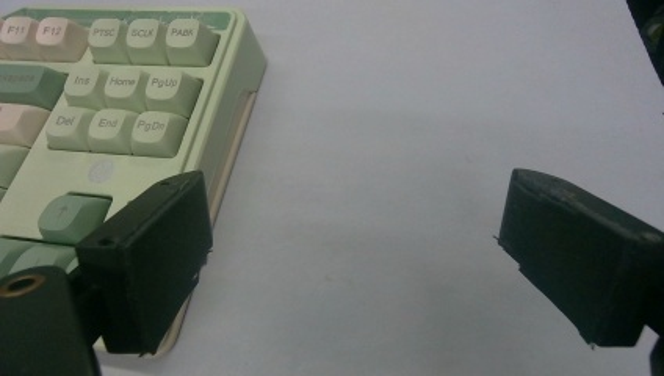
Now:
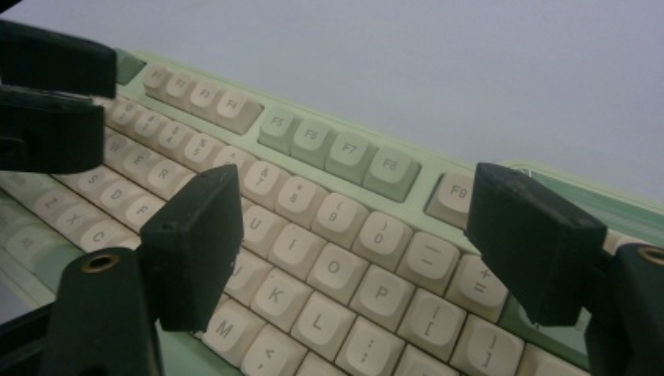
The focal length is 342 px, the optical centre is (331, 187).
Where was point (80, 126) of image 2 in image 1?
moved
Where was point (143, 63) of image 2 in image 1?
out of view
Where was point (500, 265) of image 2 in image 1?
on the gripper
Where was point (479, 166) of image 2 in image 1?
on the gripper
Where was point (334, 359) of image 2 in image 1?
out of view
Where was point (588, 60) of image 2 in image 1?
out of view
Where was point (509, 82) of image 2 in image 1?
out of view
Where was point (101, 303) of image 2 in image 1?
on the gripper
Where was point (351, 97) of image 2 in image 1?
out of view
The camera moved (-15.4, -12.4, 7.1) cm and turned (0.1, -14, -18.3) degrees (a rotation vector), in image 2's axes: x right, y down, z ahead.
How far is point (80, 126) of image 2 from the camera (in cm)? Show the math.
Same point in image 1: it moved, so can't triangulate
Depth ~ 9.0 cm
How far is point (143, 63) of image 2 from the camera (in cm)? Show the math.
Same point in image 1: out of view, so can't triangulate
Depth ~ 20.8 cm
